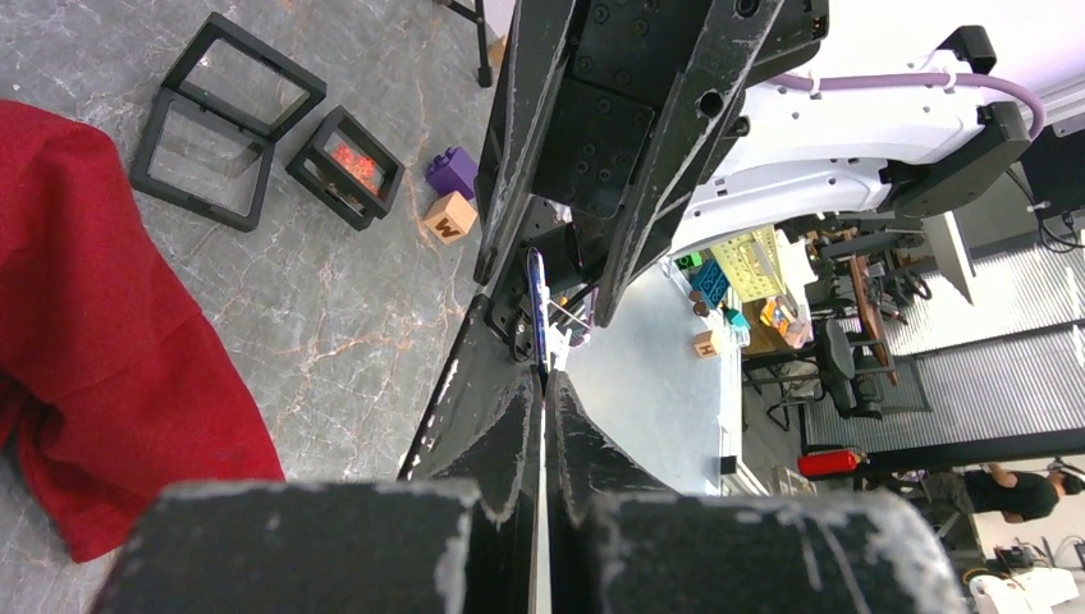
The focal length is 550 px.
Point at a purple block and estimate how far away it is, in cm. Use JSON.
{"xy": [453, 169], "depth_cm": 48.9}
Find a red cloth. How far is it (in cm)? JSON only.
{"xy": [129, 409], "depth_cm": 22.3}
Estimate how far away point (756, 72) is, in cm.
28.3
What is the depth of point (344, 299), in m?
0.397
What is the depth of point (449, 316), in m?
0.477
